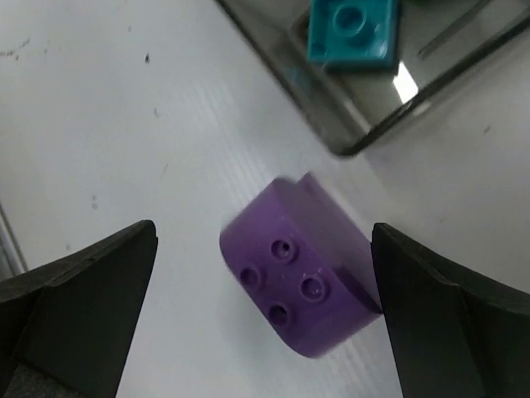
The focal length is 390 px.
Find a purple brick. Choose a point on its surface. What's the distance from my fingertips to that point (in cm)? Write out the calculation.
Where the fingertips would meet: at (261, 230), depth ≈ 14.9 cm
Purple brick: at (289, 247), depth ≈ 12.9 cm
Forward = object depth − fingertip depth = 12.9 − 14.9 = -2.0 cm
Right of the fingertips ≈ 1.0 cm
Down from the fingertips ≈ 0.3 cm
Straight-line distance = √(forward² + right² + down²) = √((-2.0)² + 1.0² + 0.3²) = 2.3 cm
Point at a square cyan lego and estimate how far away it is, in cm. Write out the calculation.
Position in the image: (355, 6)
Opposite edges: (310, 17), (395, 21)
Apparent size = √((395 − 310)² + (21 − 17)²) = 85 px
Physical size ≈ 3.3 cm
Depth = focal length × physical size / apparent size = 390 × 3.3 / 85 = 15.1 cm
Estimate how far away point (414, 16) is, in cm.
16.4
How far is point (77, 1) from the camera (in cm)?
23.6
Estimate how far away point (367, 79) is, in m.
0.173
